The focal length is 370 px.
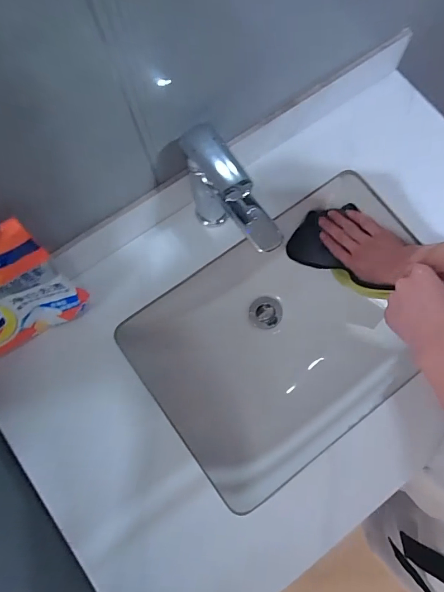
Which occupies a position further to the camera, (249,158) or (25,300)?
(249,158)

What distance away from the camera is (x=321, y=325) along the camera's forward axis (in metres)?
0.630

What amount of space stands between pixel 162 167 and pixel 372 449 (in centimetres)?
49.8

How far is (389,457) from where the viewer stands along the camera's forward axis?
51.2cm

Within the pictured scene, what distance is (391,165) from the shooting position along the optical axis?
2.028ft

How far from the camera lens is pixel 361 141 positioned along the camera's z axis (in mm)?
603

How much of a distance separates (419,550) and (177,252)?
1.655ft

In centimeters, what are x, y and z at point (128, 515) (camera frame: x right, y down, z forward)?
(-11.4, 26.9, 44.5)

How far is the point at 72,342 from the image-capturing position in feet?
1.661

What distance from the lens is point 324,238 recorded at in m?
0.630

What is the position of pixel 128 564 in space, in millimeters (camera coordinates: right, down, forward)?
(-109, 314, 422)

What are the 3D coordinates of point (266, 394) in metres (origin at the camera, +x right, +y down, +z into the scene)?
(0.073, 0.161, 0.587)

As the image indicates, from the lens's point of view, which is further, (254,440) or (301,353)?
(301,353)

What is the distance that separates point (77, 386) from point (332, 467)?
377mm

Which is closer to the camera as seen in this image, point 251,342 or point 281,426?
point 281,426

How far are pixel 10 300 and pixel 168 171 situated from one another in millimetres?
249

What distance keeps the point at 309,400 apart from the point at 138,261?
33.8 cm

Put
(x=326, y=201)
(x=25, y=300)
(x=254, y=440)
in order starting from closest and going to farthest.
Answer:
(x=25, y=300) → (x=254, y=440) → (x=326, y=201)

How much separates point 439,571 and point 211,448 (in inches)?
12.40

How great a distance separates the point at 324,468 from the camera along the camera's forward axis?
519 millimetres

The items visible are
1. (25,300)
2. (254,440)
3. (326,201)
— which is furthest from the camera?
(326,201)

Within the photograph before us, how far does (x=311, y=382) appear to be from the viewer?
587 mm

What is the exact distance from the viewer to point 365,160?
2.035 ft
